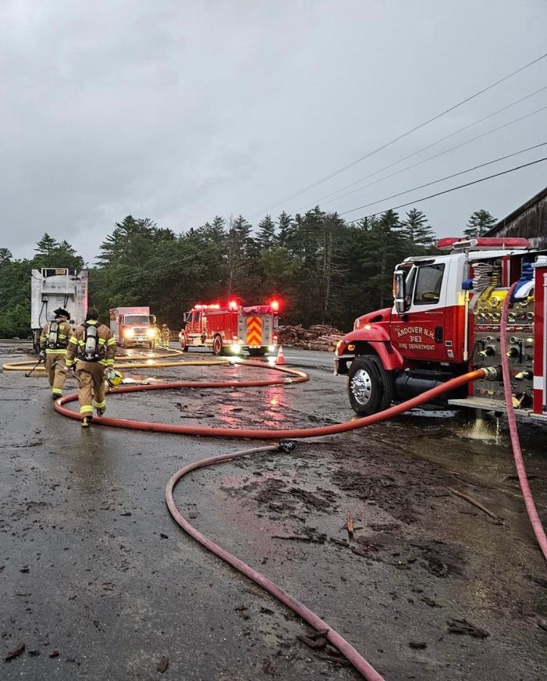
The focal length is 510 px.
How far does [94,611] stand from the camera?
2.48m

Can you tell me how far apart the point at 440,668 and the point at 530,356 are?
423cm

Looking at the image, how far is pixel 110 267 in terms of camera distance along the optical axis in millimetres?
73125

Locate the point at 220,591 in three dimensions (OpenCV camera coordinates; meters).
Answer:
(-0.28, 1.33, 2.69)

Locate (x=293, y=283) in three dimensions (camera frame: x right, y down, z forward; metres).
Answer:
(2.17, -6.14, 54.53)

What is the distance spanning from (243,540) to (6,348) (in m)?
27.4

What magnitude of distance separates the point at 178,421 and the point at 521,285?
191 inches

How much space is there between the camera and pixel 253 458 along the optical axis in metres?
5.45

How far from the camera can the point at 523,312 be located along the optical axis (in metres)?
5.62

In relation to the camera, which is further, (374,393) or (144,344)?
(144,344)

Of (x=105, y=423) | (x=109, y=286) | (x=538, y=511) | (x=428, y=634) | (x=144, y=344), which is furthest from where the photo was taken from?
(x=109, y=286)

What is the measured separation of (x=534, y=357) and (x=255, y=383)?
6.43m

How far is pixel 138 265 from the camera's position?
68000mm

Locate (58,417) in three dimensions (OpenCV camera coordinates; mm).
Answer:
(-3193, 1143, 7574)

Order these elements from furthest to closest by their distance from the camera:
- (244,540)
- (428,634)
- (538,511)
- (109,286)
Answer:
(109,286) → (538,511) → (244,540) → (428,634)

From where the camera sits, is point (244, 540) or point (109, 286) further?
point (109, 286)

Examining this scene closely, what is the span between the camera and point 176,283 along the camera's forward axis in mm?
53219

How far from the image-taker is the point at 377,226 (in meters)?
57.8

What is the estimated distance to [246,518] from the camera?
3.76m

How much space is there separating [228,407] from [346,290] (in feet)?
152

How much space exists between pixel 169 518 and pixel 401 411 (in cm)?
327

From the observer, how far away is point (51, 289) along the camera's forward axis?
21.6 metres
